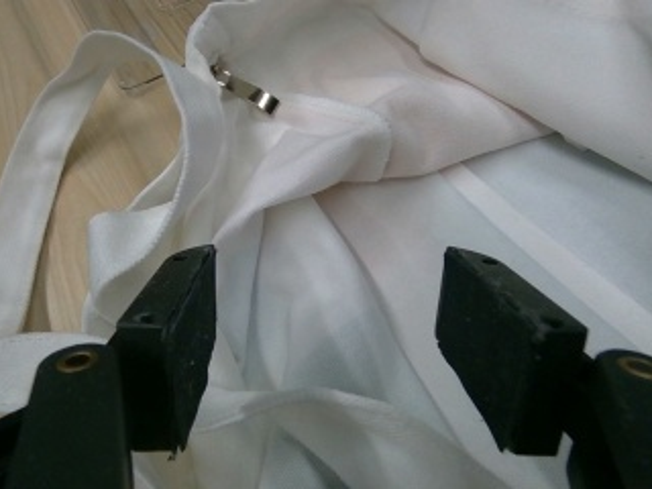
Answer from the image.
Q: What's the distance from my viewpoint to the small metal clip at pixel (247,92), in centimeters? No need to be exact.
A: Maybe 20cm.
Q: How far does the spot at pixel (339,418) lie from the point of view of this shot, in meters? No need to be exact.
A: Roughly 0.11m.
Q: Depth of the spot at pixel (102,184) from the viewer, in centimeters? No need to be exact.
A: The camera is 21cm from the spot at pixel (102,184).
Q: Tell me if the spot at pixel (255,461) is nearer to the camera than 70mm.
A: nope
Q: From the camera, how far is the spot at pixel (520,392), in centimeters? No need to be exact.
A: It's 7cm away.
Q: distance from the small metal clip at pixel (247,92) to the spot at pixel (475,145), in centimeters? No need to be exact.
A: I get 10cm.
